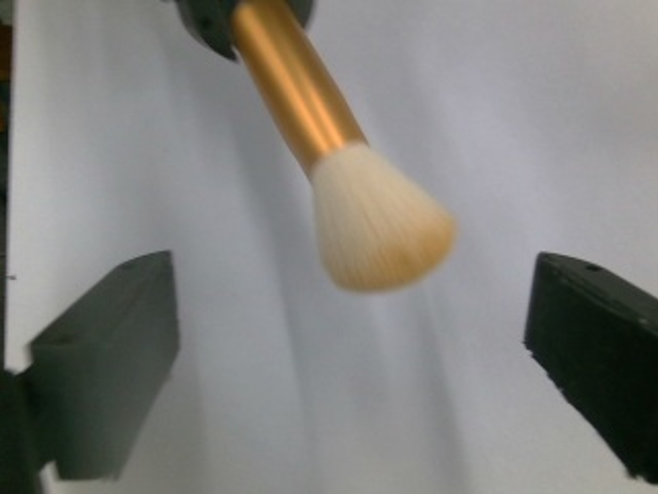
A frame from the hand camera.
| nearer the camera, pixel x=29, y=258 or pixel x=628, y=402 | pixel x=628, y=402 |
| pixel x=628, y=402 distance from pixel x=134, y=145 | 17 centimeters |
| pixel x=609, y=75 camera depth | 18 centimeters |
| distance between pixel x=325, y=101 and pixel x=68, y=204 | 12 centimeters |
